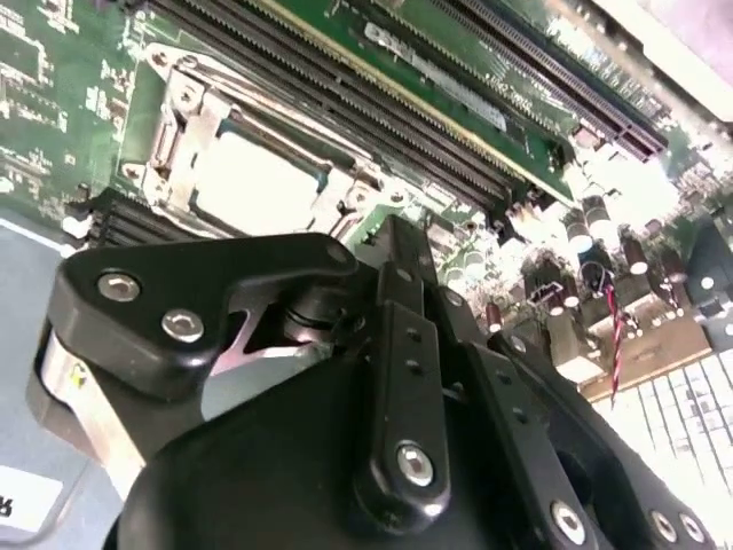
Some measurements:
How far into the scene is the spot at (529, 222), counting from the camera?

It's about 15.3 centimeters away.

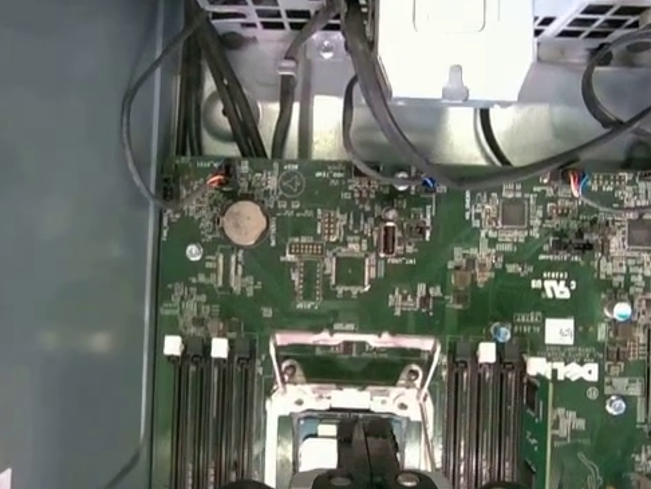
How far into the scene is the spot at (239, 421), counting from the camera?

It's about 24.6 centimeters away.

